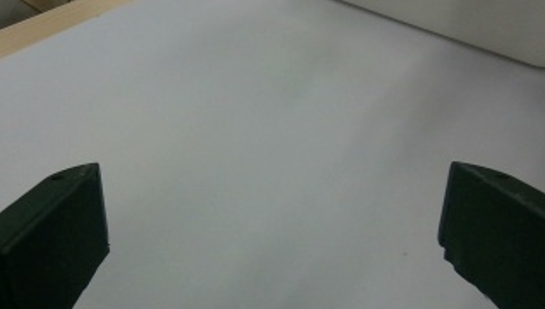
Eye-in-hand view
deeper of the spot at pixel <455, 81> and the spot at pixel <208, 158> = spot at pixel <455, 81>
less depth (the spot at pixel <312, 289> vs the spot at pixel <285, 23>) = spot at pixel <312, 289>
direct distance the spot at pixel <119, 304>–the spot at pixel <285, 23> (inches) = 11.9
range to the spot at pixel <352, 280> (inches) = 7.8
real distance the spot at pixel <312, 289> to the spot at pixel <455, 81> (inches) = 8.8
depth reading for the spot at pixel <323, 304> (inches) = 7.4
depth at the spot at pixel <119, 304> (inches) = 7.0
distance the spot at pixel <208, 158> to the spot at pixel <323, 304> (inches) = 4.6
